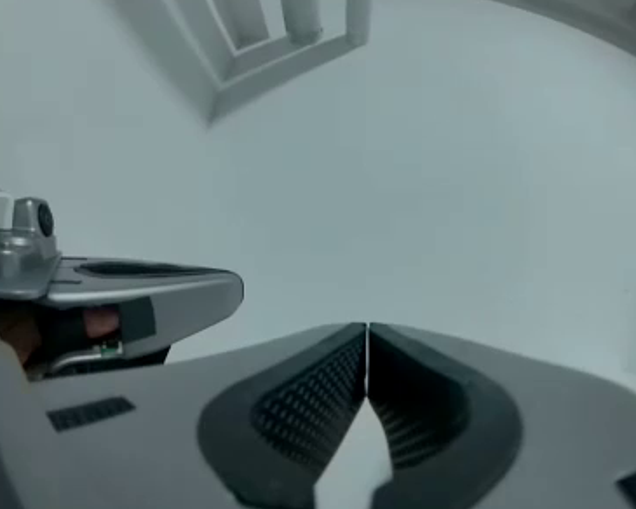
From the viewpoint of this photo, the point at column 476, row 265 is 67.9 cm away.
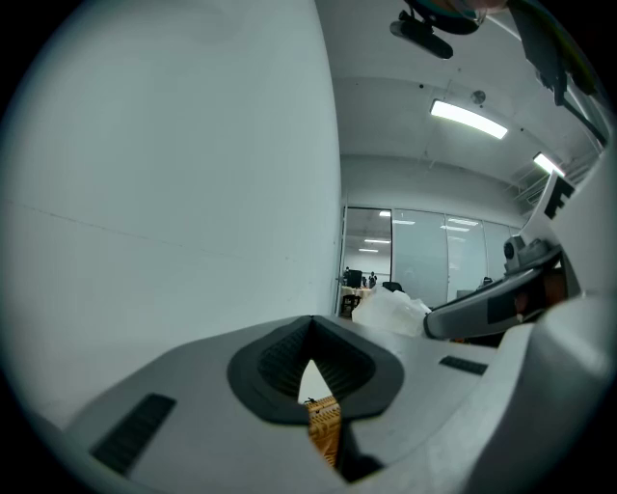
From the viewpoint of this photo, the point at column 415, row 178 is 215.7 cm away.
